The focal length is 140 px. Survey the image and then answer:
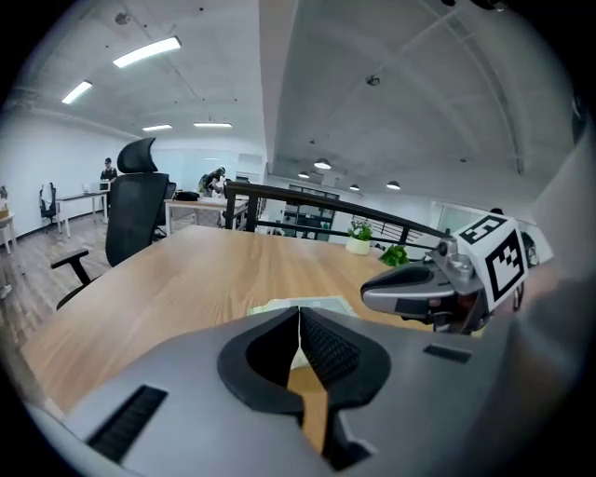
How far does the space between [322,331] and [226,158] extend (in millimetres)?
5945

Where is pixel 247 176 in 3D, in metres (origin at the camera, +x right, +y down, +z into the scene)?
(-1.955, -2.389, 5.007)

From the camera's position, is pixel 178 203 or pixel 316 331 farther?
pixel 178 203

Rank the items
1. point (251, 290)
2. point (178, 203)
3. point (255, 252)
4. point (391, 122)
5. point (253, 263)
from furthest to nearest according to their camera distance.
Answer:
point (391, 122) > point (178, 203) > point (255, 252) > point (253, 263) > point (251, 290)

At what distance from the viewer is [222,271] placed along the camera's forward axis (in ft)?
1.148

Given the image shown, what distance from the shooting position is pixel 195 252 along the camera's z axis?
405 mm

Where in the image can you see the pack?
(307, 306)

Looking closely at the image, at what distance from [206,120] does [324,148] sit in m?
4.224

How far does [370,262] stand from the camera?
63.3cm

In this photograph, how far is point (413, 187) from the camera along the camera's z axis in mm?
4546

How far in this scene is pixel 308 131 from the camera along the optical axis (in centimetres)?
389.6

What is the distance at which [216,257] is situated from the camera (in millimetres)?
411

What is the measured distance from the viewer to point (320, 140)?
4296mm

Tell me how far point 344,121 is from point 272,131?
228.4cm

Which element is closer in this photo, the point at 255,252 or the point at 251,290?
the point at 251,290

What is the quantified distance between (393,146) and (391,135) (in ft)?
2.100

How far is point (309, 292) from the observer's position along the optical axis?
34.5 cm

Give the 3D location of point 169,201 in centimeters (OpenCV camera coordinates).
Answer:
(-161.3, -46.0, 136.9)
